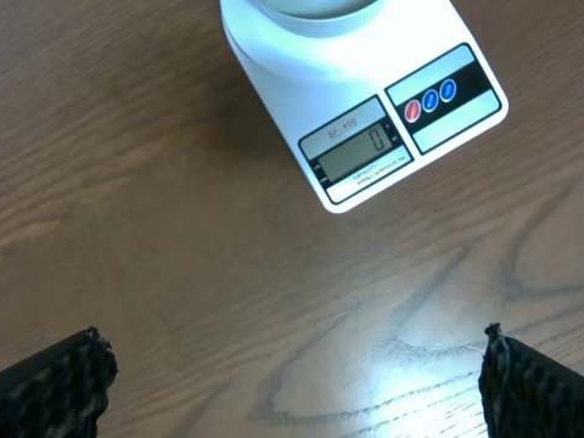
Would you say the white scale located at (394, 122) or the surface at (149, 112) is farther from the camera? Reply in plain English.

Probably the surface at (149, 112).

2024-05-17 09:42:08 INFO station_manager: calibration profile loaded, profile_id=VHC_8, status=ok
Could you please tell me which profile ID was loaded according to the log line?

The loaded profile ID was VHC_8.

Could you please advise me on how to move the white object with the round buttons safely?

Hold it by the sides of its base and keep it level, taking care not to press the buttons or tip whatever rests on top.

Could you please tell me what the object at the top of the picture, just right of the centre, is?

It is a white digital kitchen scale, partly cut off by the top edge.

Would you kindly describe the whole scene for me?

A white digital kitchen scale sits on a brown wood-grain surface, with a pale round item on top that is cut off by the edge of the photo. Two dark, textured gripper fingers reach in from the lower corners. Light reflects off the surface near the bottom right.

